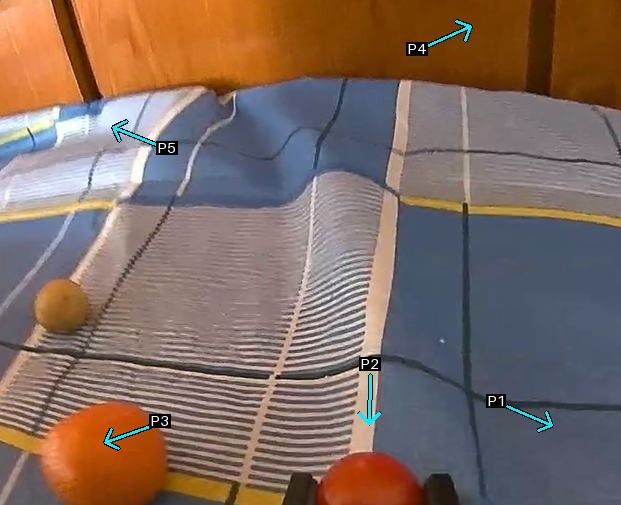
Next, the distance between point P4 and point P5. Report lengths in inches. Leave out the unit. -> 10.9
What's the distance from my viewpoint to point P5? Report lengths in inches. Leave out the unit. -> 14.9
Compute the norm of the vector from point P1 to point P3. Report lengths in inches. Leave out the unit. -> 5.4
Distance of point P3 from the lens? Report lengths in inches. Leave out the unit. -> 5.1
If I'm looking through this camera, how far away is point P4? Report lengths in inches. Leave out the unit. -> 13.0
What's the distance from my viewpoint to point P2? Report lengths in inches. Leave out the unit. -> 5.4
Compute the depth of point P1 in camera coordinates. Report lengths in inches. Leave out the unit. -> 5.5
